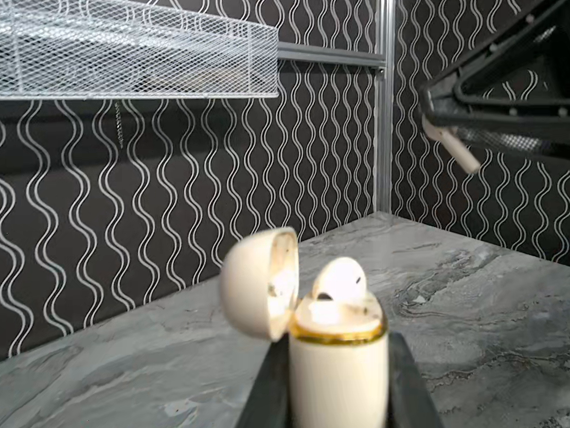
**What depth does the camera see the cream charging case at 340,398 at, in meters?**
0.071 m

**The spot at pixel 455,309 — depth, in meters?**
0.526 m

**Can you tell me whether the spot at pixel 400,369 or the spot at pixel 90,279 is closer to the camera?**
the spot at pixel 400,369

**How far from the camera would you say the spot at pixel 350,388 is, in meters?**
0.071 m

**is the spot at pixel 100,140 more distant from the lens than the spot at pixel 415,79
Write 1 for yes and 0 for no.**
0

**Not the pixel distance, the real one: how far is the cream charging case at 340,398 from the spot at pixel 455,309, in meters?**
0.533 m

